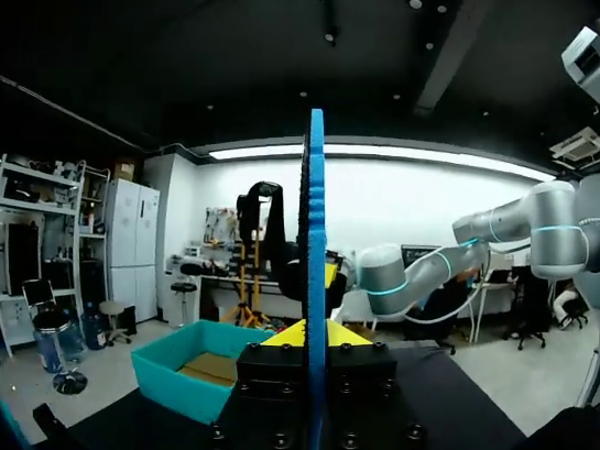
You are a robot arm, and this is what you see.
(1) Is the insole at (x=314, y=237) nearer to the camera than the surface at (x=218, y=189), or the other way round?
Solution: The insole at (x=314, y=237)
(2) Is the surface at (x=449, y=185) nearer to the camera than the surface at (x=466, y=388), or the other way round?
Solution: The surface at (x=466, y=388)
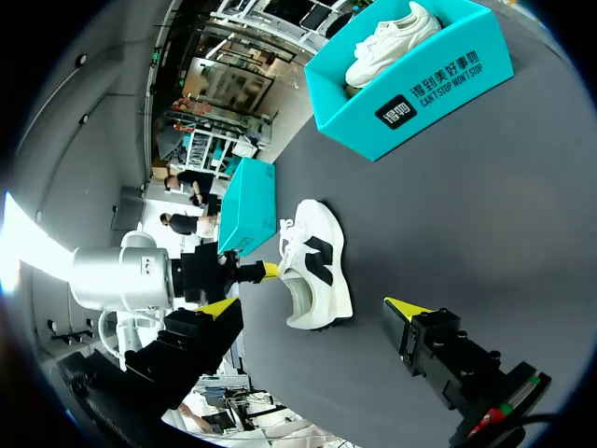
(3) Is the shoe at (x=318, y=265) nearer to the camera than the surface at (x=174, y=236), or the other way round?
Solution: The shoe at (x=318, y=265)
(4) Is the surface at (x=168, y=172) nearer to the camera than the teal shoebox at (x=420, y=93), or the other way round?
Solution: The teal shoebox at (x=420, y=93)
